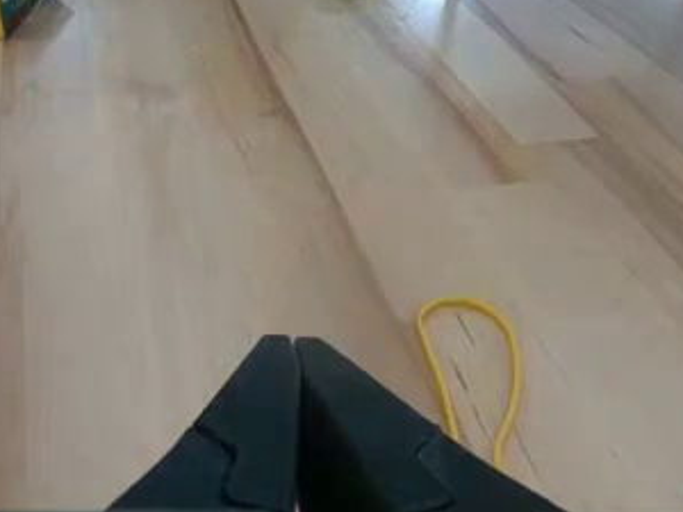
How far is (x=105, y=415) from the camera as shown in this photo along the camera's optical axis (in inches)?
8.42

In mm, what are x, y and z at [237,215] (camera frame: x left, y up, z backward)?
(42, 16, -290)

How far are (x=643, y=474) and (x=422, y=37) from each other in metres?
0.276

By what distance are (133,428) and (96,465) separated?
1.5 cm

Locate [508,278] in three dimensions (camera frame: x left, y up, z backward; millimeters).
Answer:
(-59, -8, -279)

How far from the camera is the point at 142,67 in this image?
1.228ft

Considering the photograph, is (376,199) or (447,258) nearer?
(447,258)

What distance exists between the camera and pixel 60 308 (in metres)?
0.243

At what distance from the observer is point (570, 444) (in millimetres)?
227

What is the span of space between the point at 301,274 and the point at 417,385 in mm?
60

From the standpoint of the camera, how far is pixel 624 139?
0.359m

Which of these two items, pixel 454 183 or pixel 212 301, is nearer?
pixel 212 301

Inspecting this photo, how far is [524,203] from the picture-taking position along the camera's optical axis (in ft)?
1.033

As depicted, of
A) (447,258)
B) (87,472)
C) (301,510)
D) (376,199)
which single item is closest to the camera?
(301,510)

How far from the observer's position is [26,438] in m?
0.204

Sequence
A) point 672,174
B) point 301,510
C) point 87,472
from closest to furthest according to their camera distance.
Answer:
point 301,510 → point 87,472 → point 672,174

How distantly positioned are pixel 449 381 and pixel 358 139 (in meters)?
0.138

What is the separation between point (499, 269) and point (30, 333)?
169 millimetres

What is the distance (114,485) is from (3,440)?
3.7 centimetres

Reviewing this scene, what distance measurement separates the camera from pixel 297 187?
1.011ft

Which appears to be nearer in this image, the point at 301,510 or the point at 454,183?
the point at 301,510

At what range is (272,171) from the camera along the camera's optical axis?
31.5 cm

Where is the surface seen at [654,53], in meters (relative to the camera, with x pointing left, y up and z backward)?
(-0.170, 0.112, -0.432)
